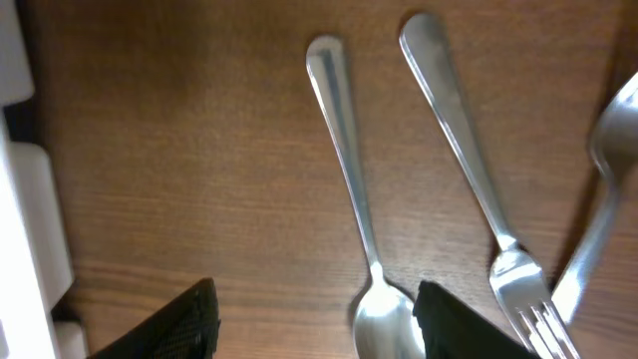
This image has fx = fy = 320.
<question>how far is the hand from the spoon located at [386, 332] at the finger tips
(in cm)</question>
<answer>11.1cm</answer>
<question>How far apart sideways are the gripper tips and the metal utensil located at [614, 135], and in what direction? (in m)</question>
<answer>0.142m right</answer>
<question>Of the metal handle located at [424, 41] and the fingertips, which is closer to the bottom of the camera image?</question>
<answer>The fingertips</answer>
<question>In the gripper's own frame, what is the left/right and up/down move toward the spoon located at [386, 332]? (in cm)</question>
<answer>4.0cm right, 8.5cm down</answer>
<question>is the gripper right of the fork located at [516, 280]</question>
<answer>No</answer>
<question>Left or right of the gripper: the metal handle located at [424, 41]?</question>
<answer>Right</answer>
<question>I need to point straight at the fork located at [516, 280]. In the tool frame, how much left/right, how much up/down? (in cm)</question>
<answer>10.8cm right, 5.1cm down</answer>
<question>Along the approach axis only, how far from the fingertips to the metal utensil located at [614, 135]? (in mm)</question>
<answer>77mm</answer>
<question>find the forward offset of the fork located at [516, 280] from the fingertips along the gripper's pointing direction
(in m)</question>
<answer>0.064m</answer>
